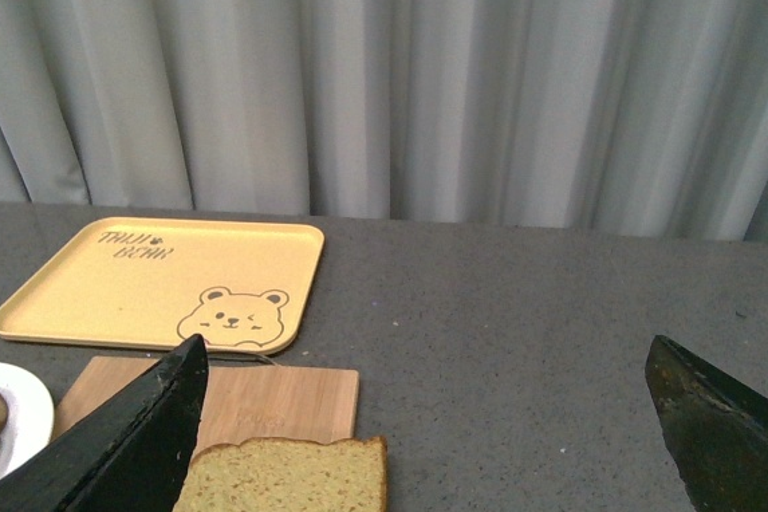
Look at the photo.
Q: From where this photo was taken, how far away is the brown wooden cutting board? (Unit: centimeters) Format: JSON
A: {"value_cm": 43.0}
